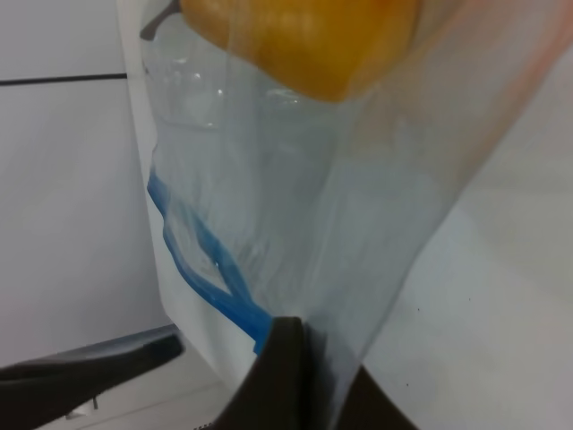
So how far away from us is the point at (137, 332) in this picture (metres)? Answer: Roughly 0.80 meters
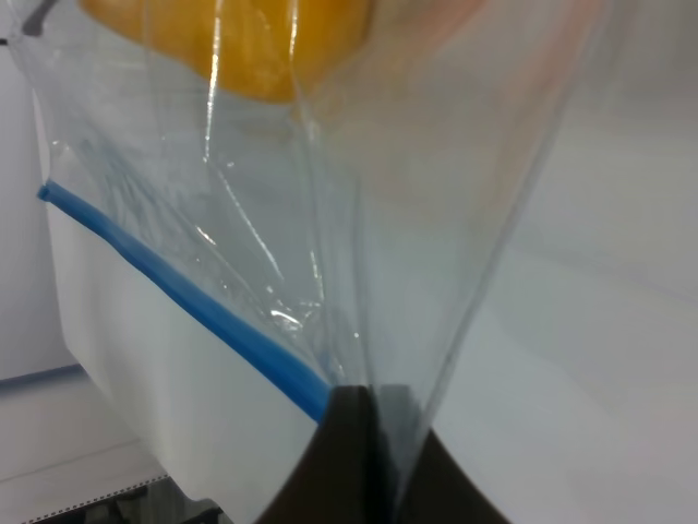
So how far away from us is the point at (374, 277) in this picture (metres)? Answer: Roughly 0.24 meters
